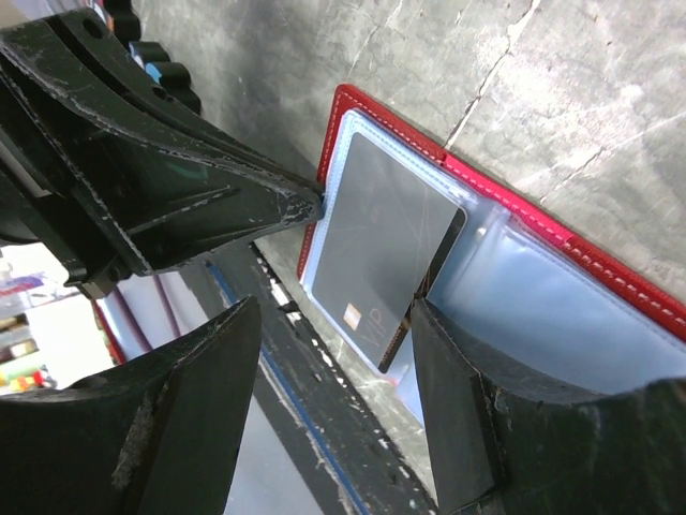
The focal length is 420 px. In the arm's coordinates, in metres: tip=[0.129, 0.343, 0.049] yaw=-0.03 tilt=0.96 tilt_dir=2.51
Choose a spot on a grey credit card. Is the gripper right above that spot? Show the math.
Grey credit card: at (393, 230)
Spot straight below the gripper: (384, 288)
Gap right in the picture ~ 0.003 m
Gap up in the picture ~ 0.025 m
Picture right, in the arm's axes = (cos(yaw), sin(yaw)) = (cos(-0.03), sin(-0.03)) = (1.000, -0.030)
Picture up, in the arm's axes = (-sin(yaw), cos(yaw)) = (0.030, 1.000)
Move = gap right * picture right + gap up * picture up = 0.003 * (1.000, -0.030) + 0.025 * (0.030, 1.000) = (0.004, 0.025) m
New position = tip + move = (0.129, 0.343) + (0.004, 0.025) = (0.133, 0.368) m
Length of the move = sqrt(0.004**2 + 0.025**2) = 0.025 m
Lined up (within 0.02 m)? 0.025 >= 0.02, so no
